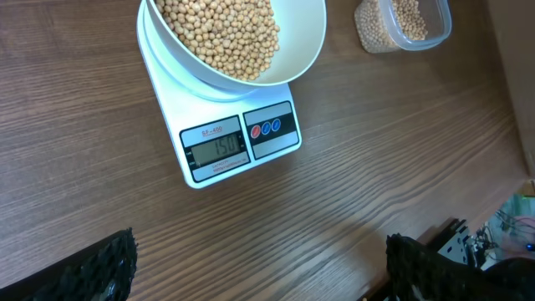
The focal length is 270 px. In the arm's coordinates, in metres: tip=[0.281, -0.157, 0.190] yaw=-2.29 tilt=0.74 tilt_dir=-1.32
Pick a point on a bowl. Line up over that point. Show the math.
Bowl: at (299, 17)
Spot straight below the gripper: (173, 207)
Gap right in the image ≈ 0.105 m
Gap up in the image ≈ 0.199 m
Image right, in the arm's axes = (cos(yaw), sin(yaw)) = (cos(-2.29), sin(-2.29)) = (-0.659, -0.752)
Image up, in the arm's axes = (-sin(yaw), cos(yaw)) = (0.752, -0.659)
Move = gap right × image right + gap up × image up = 0.105 × (-0.659, -0.752) + 0.199 × (0.752, -0.659) = (0.080, -0.210) m
Target = tip + move = (0.281, -0.157) + (0.080, -0.210) = (0.361, -0.367) m
Length of the move = √(0.080² + (-0.210)²) = 0.225 m
Lined up before moving (within 0.02 m)? 0.225 ≥ 0.02, so no
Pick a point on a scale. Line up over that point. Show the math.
Scale: at (232, 128)
Spot straight below the gripper: (173, 207)
Gap right in the image ≈ 0.054 m
Gap up in the image ≈ 0.084 m
Image right, in the arm's axes = (cos(yaw), sin(yaw)) = (cos(-2.29), sin(-2.29)) = (-0.659, -0.752)
Image up, in the arm's axes = (-sin(yaw), cos(yaw)) = (0.752, -0.659)
Move = gap right × image right + gap up × image up = 0.054 × (-0.659, -0.752) + 0.084 × (0.752, -0.659) = (0.028, -0.096) m
Target = tip + move = (0.281, -0.157) + (0.028, -0.096) = (0.309, -0.253) m
Length of the move = √(0.028² + (-0.096)²) = 0.100 m
Lined up before moving (within 0.02 m)? 0.100 ≥ 0.02, so no
